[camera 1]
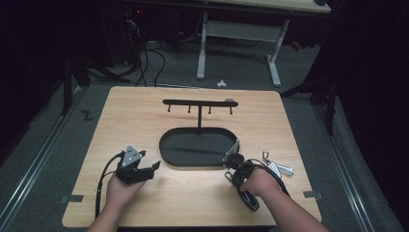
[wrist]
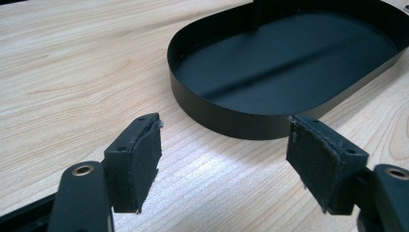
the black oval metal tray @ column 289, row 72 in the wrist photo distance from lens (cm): 21.6
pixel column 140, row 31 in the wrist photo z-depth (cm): 26.7
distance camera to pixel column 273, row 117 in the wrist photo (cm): 14.0
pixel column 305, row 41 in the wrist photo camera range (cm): 25.4
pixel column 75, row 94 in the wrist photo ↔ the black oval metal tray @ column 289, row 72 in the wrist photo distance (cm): 21.0
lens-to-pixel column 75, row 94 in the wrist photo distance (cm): 19.2
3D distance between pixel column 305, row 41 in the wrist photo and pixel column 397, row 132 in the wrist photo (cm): 13.8
